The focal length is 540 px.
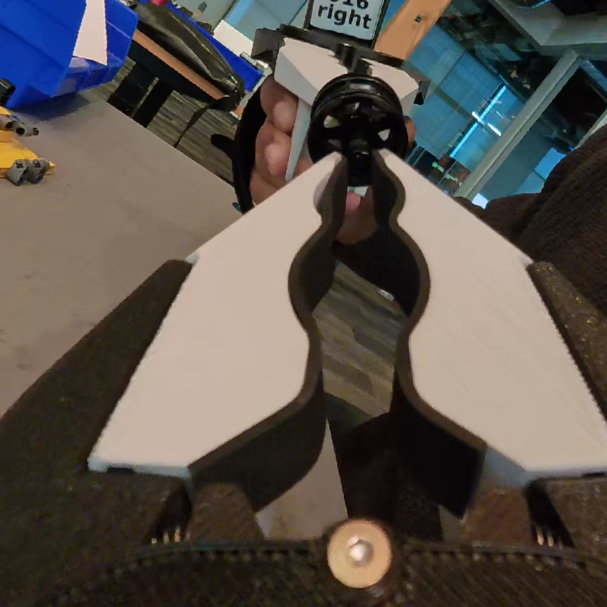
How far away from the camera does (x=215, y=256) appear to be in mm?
99

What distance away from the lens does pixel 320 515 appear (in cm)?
26.4

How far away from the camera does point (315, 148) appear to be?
0.544ft

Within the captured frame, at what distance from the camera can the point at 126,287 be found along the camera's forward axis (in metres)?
0.317

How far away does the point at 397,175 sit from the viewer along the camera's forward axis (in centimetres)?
11.5

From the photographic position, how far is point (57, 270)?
0.289 m

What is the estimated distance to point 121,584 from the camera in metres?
0.058

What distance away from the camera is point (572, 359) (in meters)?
0.075

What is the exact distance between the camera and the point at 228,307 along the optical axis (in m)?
0.089
